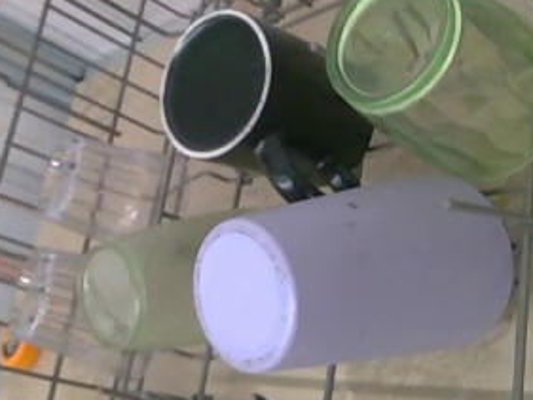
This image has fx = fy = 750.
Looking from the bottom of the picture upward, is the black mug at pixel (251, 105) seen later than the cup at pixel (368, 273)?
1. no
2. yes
2
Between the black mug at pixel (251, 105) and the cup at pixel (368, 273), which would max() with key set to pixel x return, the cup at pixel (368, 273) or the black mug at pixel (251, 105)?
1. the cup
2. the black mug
1
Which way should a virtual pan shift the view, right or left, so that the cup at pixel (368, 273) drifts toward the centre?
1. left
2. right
2
